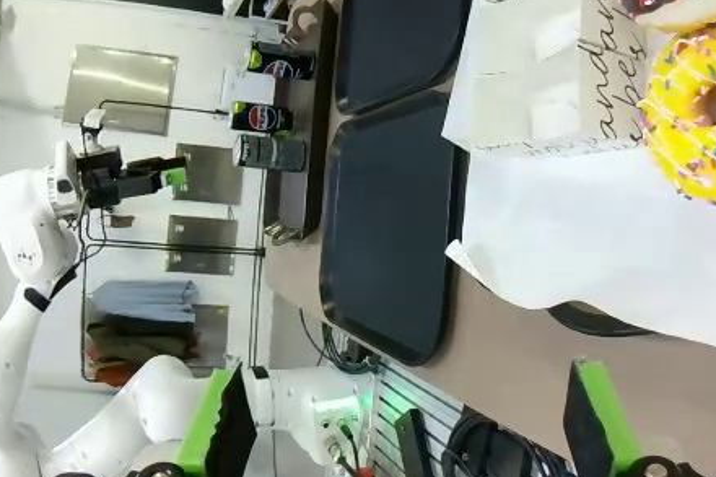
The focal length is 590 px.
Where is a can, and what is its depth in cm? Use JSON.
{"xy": [253, 118], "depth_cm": 99.7}
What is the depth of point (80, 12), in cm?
355.1
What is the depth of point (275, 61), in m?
0.90
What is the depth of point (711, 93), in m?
0.25
